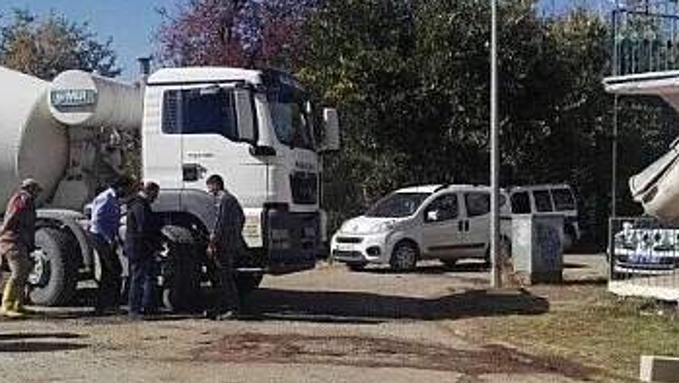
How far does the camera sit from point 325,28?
29.1 metres

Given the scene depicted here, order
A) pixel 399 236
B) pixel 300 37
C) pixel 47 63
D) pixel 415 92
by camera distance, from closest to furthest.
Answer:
pixel 399 236, pixel 415 92, pixel 300 37, pixel 47 63

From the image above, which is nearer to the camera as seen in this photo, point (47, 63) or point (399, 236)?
point (399, 236)

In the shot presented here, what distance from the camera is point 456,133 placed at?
28155mm

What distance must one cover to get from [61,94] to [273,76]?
272 cm

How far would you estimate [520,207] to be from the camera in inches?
994

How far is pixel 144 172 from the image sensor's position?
14797mm

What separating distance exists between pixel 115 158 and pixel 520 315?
6029mm

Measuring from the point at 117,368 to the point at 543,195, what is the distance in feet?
55.9

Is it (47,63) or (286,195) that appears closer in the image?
(286,195)

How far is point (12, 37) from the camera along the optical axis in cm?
4762

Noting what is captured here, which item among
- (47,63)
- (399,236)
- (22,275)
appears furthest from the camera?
(47,63)

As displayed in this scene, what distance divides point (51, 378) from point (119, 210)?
498cm

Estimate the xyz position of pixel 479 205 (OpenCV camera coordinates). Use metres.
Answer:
(2.92, 0.28, 23.44)

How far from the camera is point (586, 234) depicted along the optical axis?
32.0m

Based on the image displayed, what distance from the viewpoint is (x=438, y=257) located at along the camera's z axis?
2307cm

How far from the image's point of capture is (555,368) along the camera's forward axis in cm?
1083

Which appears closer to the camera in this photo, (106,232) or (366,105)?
(106,232)

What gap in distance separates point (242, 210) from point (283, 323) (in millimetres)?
1487

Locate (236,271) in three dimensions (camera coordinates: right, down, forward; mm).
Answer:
(-1307, 1013, 14322)

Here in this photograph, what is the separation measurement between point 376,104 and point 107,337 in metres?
17.2

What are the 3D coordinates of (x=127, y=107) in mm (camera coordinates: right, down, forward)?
(-2853, -1124, 15301)

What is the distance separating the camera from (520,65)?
28248mm
